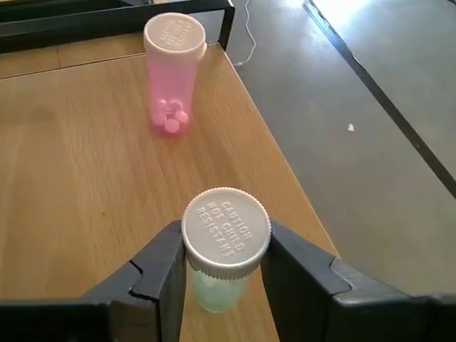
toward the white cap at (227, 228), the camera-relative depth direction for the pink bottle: closer
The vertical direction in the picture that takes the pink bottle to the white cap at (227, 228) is down.
